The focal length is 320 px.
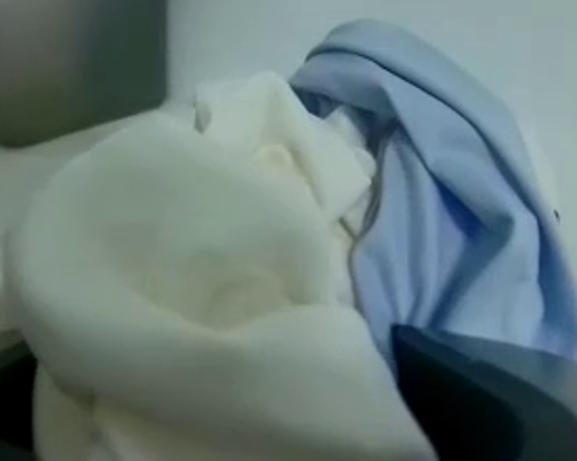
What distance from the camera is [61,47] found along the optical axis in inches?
8.67

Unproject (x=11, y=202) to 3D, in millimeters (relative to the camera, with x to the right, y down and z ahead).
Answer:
(-196, -14, 172)

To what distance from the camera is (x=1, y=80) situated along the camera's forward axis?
193mm

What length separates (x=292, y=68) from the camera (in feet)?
0.931

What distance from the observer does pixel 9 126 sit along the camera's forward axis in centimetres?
22.6

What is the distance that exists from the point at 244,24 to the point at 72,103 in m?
0.202

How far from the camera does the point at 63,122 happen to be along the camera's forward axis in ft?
0.867

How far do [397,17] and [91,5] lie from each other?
286mm

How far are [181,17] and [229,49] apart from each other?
0.271 feet

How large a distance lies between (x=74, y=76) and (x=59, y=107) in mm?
37

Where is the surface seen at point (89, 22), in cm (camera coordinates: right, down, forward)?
(-19.2, -20.4, 22.9)

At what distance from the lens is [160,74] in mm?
329

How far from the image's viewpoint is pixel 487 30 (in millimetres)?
193

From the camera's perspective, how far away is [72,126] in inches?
10.80
